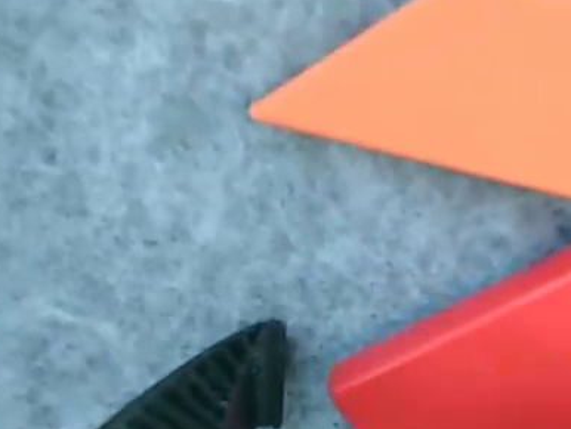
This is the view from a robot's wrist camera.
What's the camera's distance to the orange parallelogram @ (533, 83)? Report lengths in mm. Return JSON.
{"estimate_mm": 85}
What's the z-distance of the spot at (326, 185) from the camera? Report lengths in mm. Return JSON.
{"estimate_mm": 104}
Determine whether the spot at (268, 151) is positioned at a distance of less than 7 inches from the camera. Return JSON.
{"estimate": true}
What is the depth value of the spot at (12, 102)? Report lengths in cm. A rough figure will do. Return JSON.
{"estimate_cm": 11}
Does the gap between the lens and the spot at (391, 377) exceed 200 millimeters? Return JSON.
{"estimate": false}
